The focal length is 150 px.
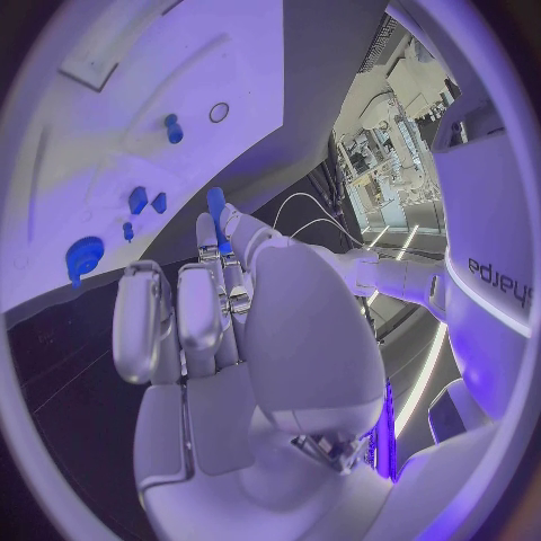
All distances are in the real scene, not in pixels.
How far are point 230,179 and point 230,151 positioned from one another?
87mm

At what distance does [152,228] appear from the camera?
24.0 cm

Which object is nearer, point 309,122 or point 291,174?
point 309,122

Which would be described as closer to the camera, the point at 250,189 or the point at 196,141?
the point at 196,141

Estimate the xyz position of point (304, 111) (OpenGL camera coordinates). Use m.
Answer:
(0.069, 0.219, -0.203)

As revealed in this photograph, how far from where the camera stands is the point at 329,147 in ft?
1.707

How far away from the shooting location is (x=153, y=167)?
0.130m

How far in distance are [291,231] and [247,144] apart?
455mm

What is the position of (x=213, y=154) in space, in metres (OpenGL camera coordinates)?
(-0.072, 0.130, -0.186)

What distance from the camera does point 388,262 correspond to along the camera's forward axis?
1.132 ft

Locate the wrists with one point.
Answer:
[81, 255]

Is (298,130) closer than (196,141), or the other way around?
(196,141)

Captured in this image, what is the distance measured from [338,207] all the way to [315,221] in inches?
4.87

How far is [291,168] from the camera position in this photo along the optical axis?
0.434 m

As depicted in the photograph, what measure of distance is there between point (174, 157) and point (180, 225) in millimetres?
204

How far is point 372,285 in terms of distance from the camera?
1.186 feet

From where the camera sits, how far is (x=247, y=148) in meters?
0.223

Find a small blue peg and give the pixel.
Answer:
[215, 210]

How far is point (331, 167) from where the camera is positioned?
58.2cm
